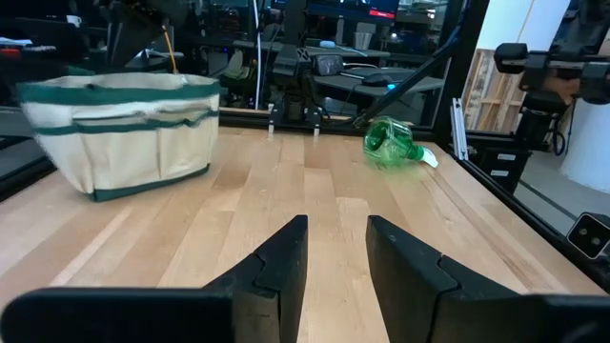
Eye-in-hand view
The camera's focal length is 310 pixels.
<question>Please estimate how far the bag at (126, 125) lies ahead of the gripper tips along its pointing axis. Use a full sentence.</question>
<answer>Along where the gripper points, the separation between its tips and the bag at (126, 125) is 0.285 meters.</answer>
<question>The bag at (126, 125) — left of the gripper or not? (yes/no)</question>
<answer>Yes</answer>
